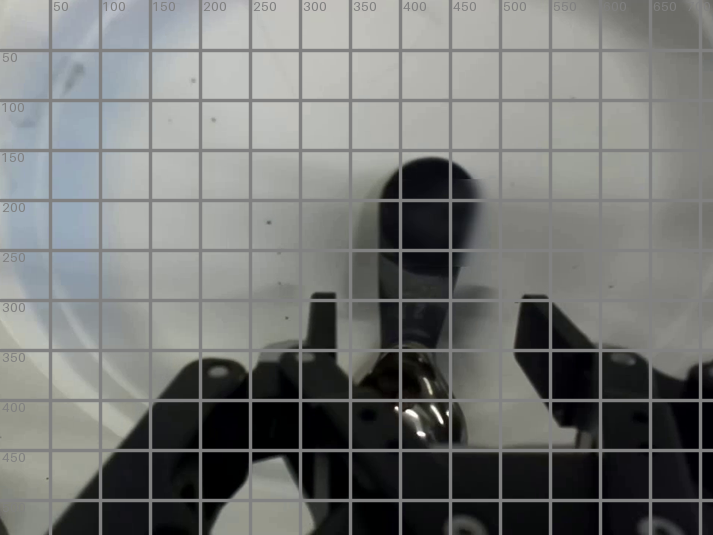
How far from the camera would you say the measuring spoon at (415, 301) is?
Around 0.175 metres.
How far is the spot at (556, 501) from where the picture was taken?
Approximately 0.086 metres.
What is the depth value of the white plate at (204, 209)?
That's 0.159 metres.
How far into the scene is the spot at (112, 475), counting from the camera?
The depth is 0.084 metres.
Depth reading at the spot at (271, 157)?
The camera is 0.152 metres from the spot at (271, 157).
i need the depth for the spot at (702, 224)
It's roughly 0.168 metres from the lens.
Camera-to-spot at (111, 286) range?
Estimated at 0.168 metres.
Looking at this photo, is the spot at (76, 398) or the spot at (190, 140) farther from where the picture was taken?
That's the spot at (76, 398).
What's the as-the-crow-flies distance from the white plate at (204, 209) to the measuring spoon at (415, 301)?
Around 0.071 metres.
